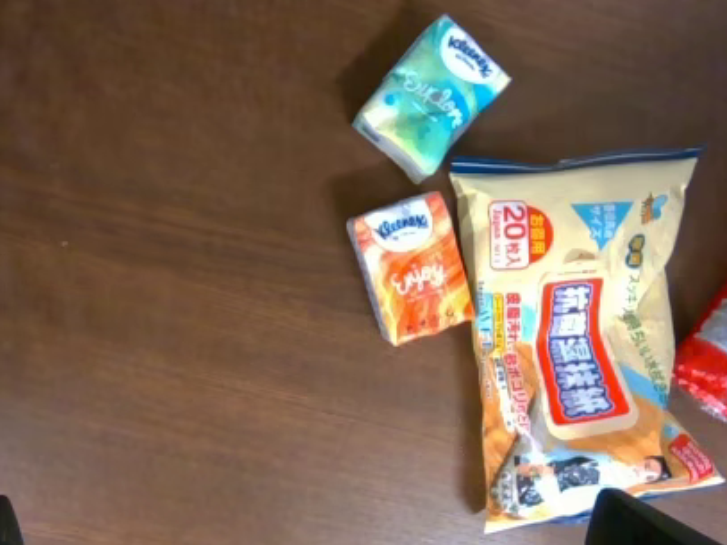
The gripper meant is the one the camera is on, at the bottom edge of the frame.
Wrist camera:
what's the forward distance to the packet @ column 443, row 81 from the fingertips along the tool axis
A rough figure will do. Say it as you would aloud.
two hundred sixty-two millimetres
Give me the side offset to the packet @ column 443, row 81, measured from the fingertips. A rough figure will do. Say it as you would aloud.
seventy-one millimetres to the right
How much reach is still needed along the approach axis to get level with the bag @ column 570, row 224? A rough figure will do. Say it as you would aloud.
two hundred forty millimetres
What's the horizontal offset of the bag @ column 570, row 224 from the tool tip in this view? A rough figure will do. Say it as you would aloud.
one hundred forty-four millimetres to the right
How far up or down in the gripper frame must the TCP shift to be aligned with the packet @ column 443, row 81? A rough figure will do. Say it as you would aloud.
fifty-one millimetres up
